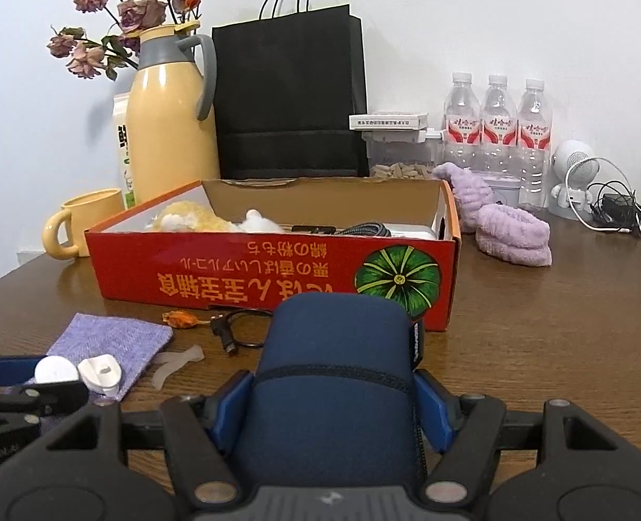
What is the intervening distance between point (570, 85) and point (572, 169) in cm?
16.5

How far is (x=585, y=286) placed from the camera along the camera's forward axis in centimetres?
32.2

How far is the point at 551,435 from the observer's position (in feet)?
0.218

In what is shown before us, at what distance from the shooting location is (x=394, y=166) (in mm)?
556

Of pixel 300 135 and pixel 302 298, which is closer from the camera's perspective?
pixel 302 298

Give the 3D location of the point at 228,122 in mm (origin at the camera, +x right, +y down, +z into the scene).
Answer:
(-156, -236, 625)

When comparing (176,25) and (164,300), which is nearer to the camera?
(164,300)

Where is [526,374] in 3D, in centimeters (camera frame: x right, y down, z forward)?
(13.0, 7.1, 21.6)

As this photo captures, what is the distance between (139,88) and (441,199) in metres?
0.437

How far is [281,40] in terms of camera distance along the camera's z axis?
0.551 metres

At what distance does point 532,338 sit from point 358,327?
18.0 cm

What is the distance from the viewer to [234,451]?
0.333 feet

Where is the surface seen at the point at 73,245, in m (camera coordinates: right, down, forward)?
(-0.344, -0.025, 0.467)

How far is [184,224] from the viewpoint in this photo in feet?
1.010

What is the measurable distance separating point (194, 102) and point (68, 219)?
0.236 metres

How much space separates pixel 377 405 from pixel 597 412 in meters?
0.164

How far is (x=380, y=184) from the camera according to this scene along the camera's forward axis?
1.506 feet

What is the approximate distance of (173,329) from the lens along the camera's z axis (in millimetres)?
289

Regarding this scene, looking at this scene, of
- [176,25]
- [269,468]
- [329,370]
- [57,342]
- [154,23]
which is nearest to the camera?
[269,468]

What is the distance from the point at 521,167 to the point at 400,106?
231mm

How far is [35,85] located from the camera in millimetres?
831

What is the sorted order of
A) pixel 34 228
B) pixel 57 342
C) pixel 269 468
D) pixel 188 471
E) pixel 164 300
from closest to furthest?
1. pixel 188 471
2. pixel 269 468
3. pixel 57 342
4. pixel 164 300
5. pixel 34 228

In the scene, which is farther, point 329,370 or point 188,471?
point 329,370
